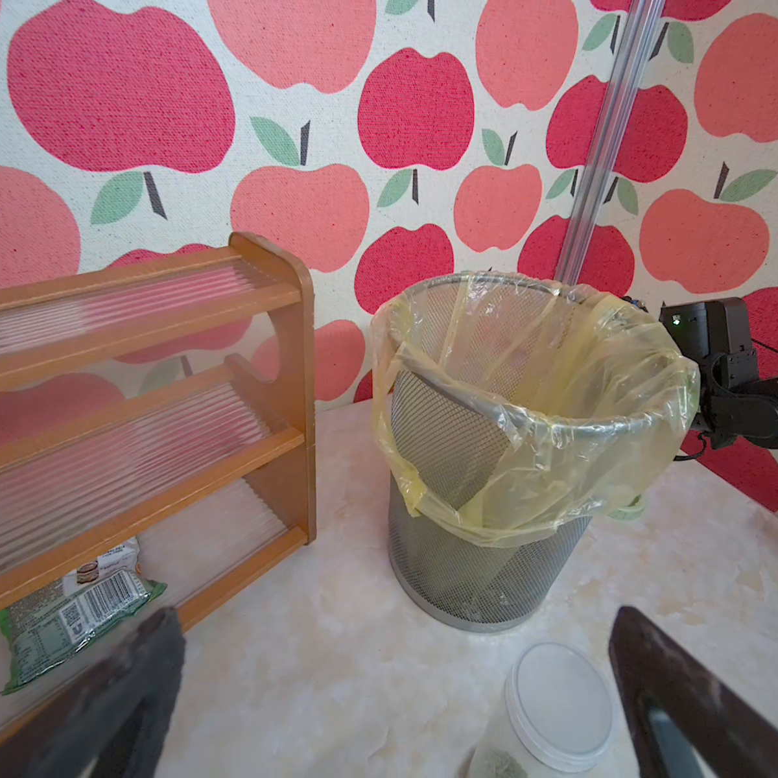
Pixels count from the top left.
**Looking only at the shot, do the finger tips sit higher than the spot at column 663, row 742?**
Yes

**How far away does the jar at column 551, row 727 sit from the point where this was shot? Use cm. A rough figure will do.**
About 22 centimetres

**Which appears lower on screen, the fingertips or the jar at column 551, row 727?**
The jar at column 551, row 727

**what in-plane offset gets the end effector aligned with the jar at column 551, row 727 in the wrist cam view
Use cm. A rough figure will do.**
8 centimetres to the right / 16 centimetres down

